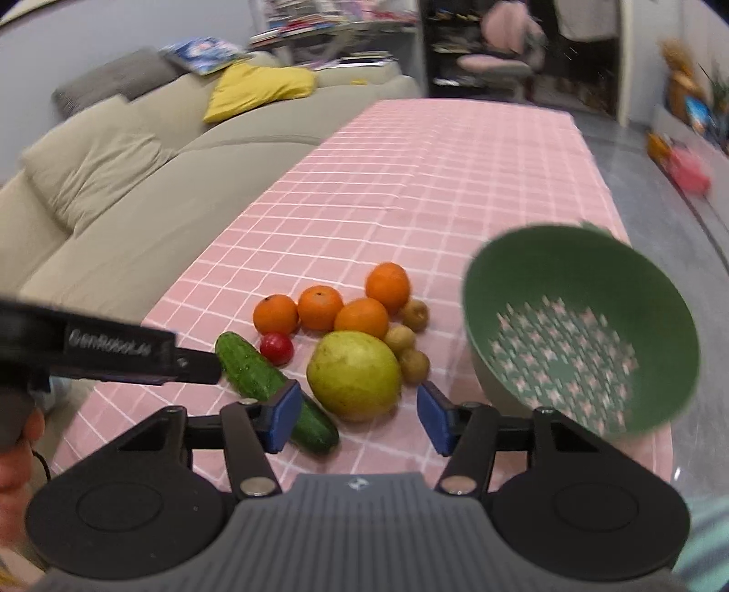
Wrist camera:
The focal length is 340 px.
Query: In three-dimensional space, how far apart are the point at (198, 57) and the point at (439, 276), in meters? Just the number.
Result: 1.461
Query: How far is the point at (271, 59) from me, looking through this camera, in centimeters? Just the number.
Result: 142.1
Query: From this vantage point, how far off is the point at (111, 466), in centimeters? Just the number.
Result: 5.2
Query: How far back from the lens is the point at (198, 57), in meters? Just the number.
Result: 1.030
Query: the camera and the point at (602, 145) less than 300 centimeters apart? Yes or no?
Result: Yes
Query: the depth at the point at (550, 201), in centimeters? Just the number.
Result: 41.8
